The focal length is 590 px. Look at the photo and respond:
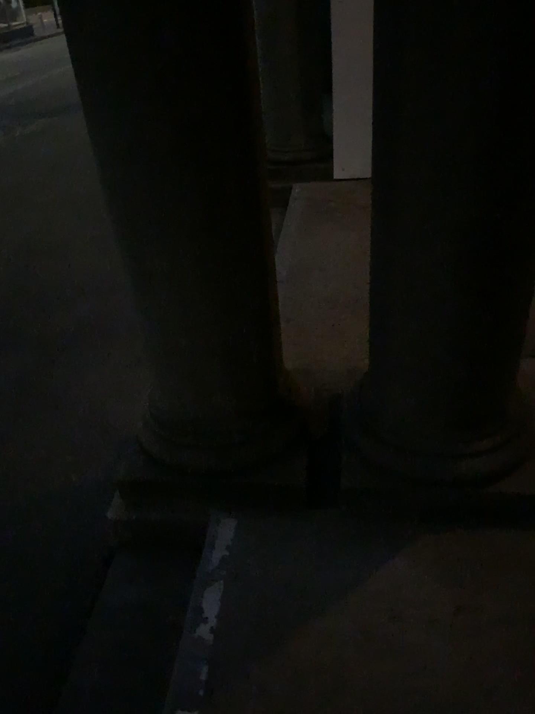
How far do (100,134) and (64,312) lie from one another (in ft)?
7.27

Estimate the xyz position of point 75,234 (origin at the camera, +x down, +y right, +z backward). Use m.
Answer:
(-0.86, -1.43, -4.43)

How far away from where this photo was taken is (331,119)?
13.4 feet

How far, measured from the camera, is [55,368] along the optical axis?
9.49ft

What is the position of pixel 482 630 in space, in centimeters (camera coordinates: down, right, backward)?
(66, 51, -139)

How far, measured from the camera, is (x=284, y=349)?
243cm

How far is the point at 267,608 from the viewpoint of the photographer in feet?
4.92

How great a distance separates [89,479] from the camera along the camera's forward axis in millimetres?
2199

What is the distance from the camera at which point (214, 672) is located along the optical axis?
54.5 inches

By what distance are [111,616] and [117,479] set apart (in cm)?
41

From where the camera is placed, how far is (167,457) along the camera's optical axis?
1781 mm

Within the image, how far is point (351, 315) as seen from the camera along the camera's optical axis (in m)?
2.60

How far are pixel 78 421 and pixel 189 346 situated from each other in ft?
3.80

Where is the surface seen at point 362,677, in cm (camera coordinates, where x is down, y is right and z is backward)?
(74, 22, -134)

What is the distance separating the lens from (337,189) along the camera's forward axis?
12.7 ft

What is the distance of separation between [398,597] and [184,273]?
0.97m
